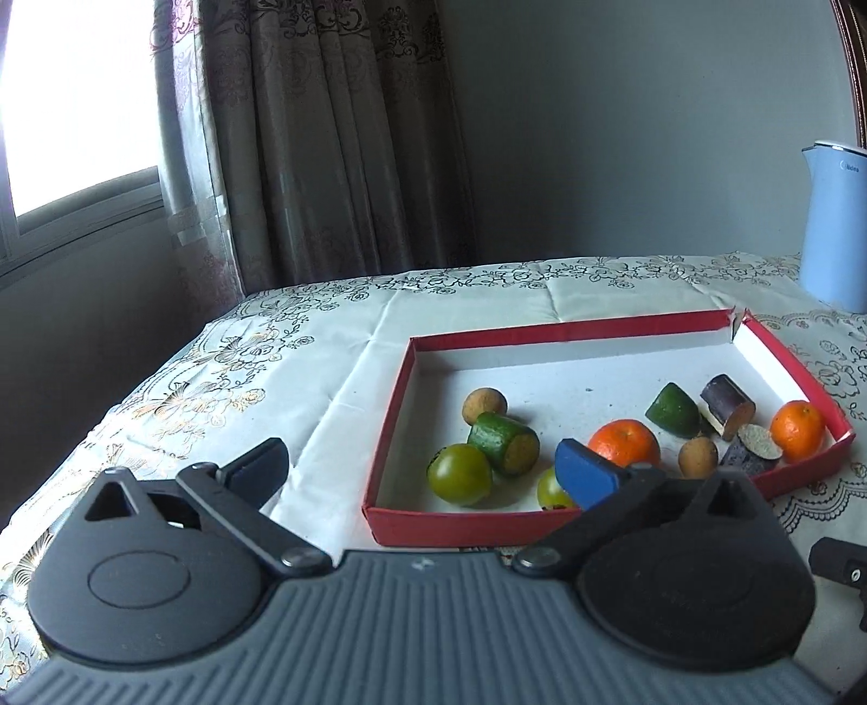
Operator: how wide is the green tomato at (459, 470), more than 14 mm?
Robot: Yes
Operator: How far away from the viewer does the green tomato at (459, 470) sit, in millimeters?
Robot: 206
